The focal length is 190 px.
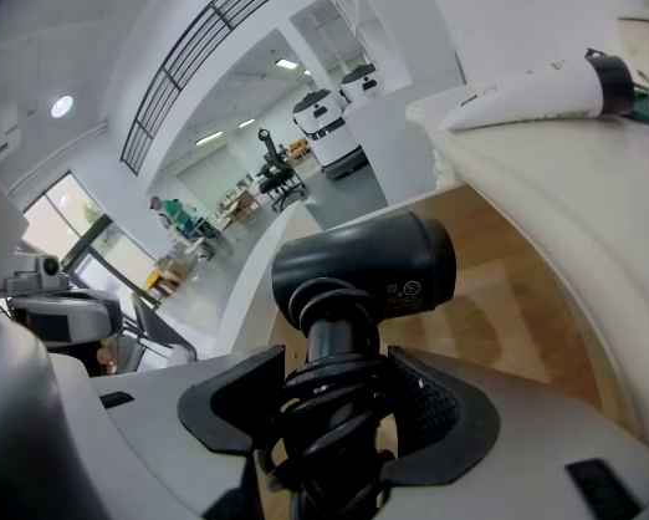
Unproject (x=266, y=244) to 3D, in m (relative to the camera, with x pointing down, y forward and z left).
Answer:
(-0.019, 0.222, 0.070)

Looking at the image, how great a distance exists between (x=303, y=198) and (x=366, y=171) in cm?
95.6

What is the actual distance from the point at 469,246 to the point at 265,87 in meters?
4.995

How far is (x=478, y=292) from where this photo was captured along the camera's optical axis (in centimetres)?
14.7

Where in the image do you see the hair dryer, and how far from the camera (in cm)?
(363, 265), 11.1 cm

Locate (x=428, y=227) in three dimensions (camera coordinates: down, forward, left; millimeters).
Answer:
(-21, 110, -67)

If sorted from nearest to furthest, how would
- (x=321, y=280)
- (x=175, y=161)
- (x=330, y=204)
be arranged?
(x=321, y=280) < (x=330, y=204) < (x=175, y=161)

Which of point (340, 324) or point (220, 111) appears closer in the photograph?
point (340, 324)

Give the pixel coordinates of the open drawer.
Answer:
(524, 301)

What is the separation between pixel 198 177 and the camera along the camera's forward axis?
4179 millimetres

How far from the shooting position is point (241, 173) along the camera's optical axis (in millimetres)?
5011

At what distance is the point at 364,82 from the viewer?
151.8 centimetres

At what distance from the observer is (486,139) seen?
7.0 centimetres

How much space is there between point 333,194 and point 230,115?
3.677 meters

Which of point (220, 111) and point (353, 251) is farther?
point (220, 111)

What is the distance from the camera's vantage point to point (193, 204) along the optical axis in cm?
427.1

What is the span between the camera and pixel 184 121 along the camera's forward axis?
2.529 m

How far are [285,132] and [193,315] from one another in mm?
4945

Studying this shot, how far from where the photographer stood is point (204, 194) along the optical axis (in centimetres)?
440.2
